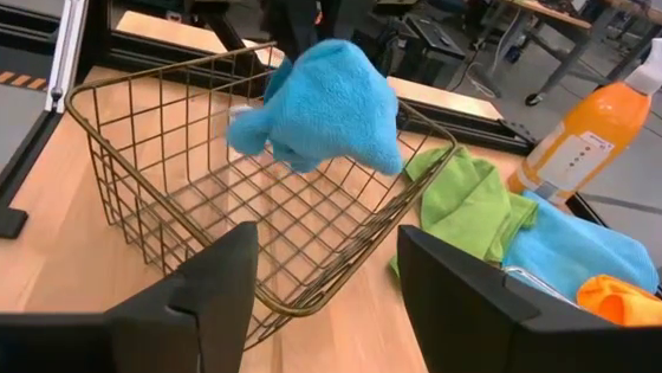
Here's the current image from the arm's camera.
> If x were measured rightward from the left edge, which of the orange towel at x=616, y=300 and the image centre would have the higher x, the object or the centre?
the object
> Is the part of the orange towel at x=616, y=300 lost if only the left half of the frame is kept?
yes
